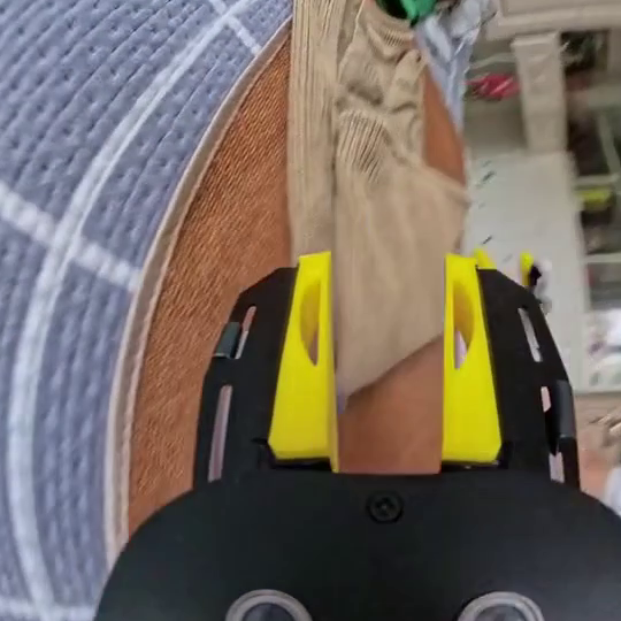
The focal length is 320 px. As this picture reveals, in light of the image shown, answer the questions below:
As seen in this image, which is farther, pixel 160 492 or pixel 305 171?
pixel 305 171

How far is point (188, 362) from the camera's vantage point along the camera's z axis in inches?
9.69

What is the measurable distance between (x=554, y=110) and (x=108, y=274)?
2598mm

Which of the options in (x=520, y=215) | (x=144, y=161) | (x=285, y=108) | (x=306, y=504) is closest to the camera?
(x=306, y=504)

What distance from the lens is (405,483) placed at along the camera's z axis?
0.06m

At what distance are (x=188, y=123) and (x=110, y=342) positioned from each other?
174 millimetres

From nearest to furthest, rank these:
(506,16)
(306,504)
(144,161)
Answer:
(306,504)
(144,161)
(506,16)

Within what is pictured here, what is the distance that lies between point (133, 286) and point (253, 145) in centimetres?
17.6

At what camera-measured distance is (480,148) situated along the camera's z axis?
239.9cm

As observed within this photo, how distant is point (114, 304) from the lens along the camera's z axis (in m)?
0.20

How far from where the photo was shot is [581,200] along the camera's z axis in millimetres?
1829

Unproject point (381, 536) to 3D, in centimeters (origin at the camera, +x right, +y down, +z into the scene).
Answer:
(1.0, 3.9, 4.8)

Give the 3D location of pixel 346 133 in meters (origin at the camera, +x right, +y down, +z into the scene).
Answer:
(0.043, -0.246, 0.410)

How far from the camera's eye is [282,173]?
1.067ft

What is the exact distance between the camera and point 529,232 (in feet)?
6.49

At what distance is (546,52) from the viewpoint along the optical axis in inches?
42.43

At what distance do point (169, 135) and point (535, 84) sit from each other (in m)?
2.23

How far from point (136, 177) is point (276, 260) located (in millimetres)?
155

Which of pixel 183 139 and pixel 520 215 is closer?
pixel 183 139

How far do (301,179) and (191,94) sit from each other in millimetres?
154

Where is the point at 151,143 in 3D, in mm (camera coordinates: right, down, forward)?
(-125, -116, 210)

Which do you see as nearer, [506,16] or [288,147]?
[288,147]

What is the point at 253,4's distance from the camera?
0.26 metres
